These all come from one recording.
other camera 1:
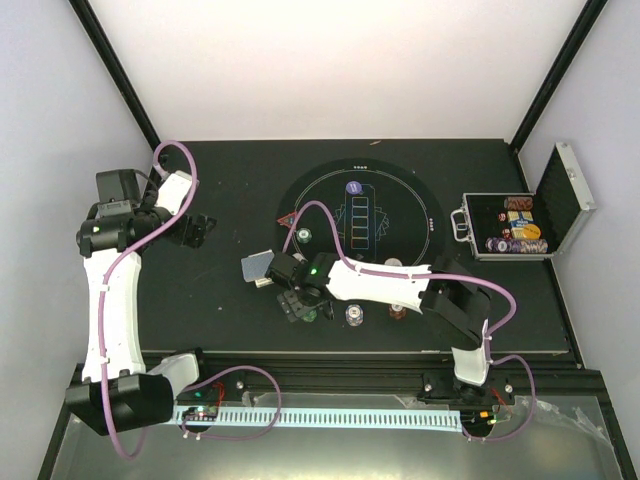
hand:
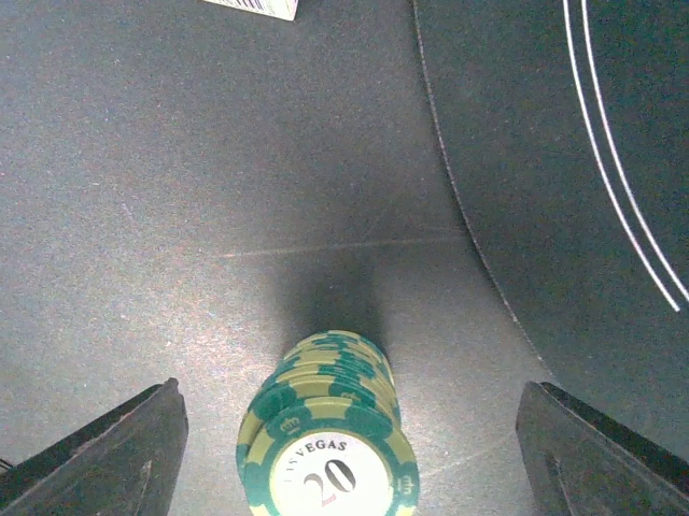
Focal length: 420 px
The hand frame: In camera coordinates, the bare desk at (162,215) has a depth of 14 centimetres.
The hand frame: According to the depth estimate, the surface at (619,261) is 14 centimetres from the camera.
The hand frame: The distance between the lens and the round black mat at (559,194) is 13 centimetres.
